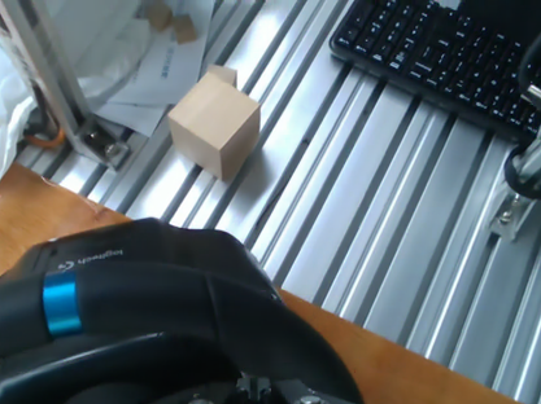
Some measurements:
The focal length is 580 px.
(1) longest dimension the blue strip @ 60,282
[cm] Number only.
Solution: 2.6
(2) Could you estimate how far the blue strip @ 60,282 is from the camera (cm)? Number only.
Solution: 24.0
